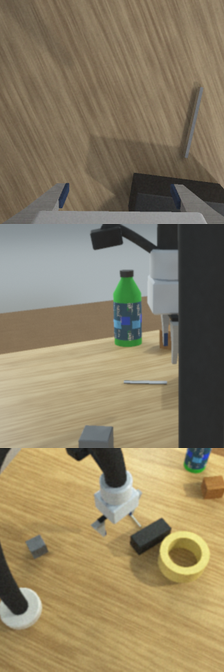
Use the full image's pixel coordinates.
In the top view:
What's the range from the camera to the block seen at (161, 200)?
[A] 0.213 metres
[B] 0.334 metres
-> A
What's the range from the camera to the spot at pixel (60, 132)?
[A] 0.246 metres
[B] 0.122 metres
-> A
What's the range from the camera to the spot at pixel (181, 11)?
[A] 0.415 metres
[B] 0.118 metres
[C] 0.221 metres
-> C
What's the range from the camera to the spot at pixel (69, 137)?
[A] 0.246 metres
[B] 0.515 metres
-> A
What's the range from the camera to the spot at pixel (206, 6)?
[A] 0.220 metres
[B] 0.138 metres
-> A
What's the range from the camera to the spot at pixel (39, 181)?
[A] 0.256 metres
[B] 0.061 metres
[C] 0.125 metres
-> A
